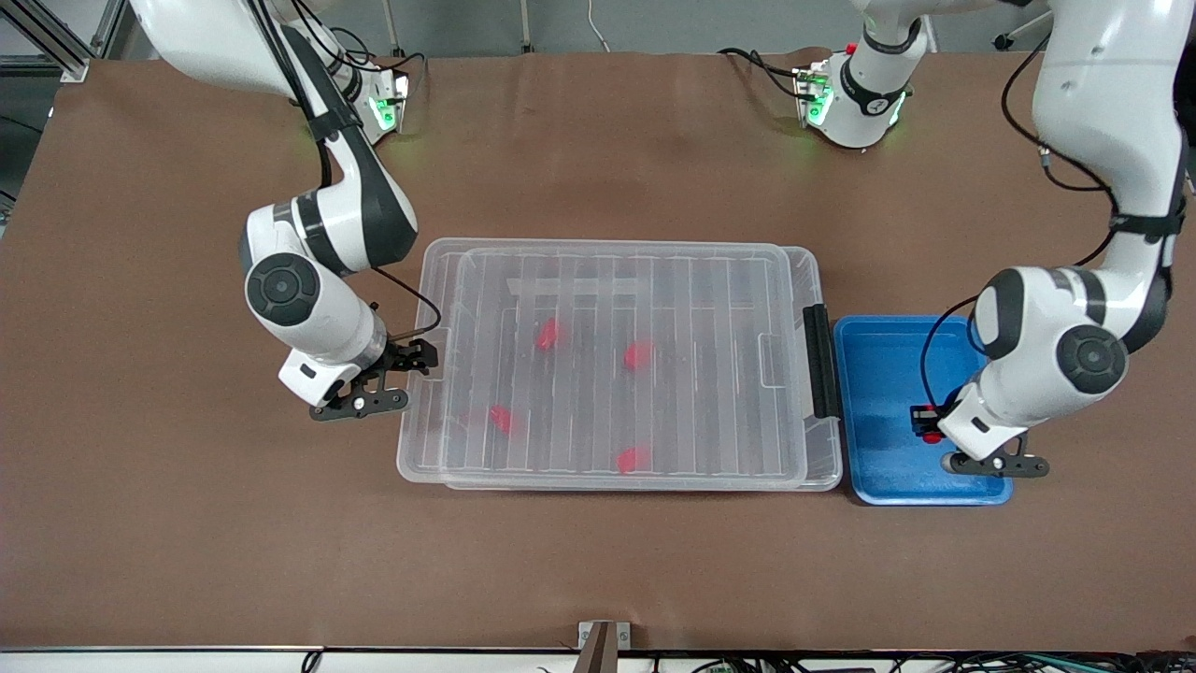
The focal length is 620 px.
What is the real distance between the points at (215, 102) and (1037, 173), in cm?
175.2
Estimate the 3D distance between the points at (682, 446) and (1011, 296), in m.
0.443
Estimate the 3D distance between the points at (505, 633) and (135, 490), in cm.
68.7
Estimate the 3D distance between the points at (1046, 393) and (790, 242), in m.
0.628
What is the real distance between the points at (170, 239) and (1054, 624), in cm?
171.8
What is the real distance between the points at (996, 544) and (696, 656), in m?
0.526
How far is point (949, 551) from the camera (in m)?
1.006
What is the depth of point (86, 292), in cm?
119.0
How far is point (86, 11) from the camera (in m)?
2.402
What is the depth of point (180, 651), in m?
0.966
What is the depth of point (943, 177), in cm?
126.3
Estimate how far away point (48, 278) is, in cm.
120.5
